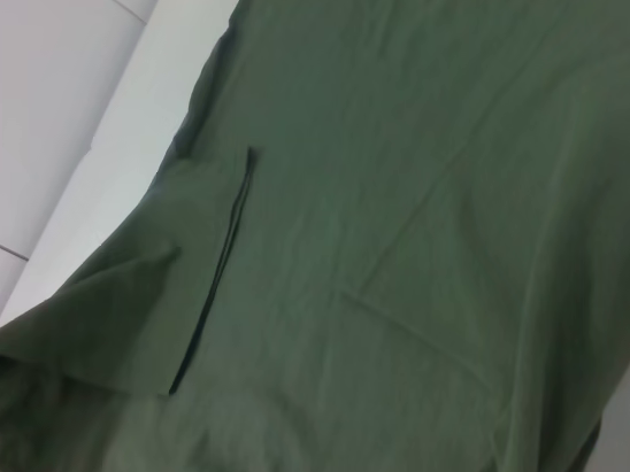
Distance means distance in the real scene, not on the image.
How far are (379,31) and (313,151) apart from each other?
0.291ft

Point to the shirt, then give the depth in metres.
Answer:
[437, 180], 0.328 metres

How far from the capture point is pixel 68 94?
96.3cm

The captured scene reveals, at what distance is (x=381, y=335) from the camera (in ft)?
1.026

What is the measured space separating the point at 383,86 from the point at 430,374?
189 millimetres

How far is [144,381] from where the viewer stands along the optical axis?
464mm

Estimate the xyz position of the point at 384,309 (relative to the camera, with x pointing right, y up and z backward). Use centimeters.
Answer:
(3.2, -3.4, -31.7)

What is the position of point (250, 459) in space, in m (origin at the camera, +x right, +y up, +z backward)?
(-0.032, -0.112, -0.350)

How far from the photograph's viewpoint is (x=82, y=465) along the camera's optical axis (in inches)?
18.67

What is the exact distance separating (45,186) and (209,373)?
0.617 metres

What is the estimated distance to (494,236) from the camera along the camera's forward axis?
289 millimetres

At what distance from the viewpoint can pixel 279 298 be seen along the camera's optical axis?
0.387 m

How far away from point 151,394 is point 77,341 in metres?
0.086

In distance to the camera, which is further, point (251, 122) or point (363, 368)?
point (251, 122)

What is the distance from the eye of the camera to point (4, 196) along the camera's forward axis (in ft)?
2.948

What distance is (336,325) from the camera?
0.339 m

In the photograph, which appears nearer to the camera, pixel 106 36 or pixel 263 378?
pixel 263 378

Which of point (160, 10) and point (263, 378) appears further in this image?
point (160, 10)
